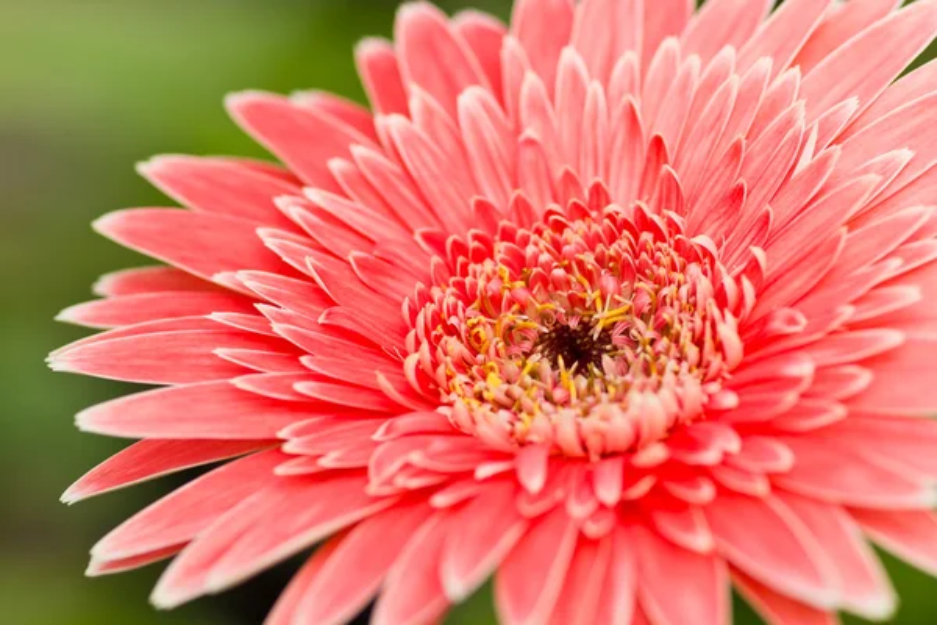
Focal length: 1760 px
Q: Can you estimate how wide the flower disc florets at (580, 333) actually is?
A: roughly 0.034 metres
